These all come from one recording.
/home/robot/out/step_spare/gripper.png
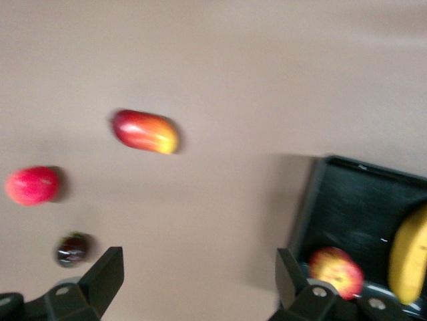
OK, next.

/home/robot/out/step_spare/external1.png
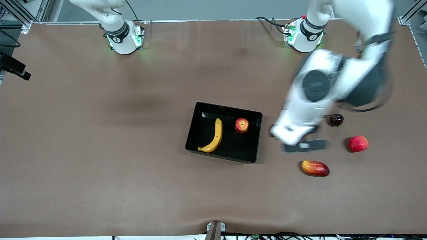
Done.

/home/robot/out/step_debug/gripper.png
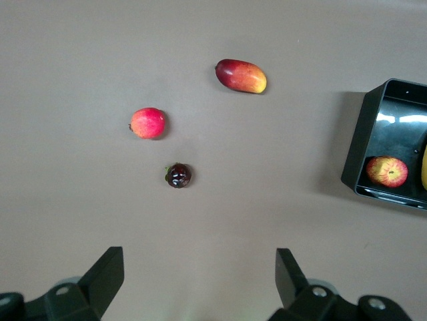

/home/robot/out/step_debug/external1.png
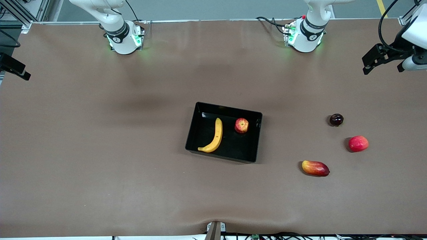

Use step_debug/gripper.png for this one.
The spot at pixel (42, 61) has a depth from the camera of 67.1 cm.
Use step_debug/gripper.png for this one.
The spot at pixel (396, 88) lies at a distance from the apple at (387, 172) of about 17.7 cm.
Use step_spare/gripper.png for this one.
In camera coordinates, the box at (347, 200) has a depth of 43.4 cm.
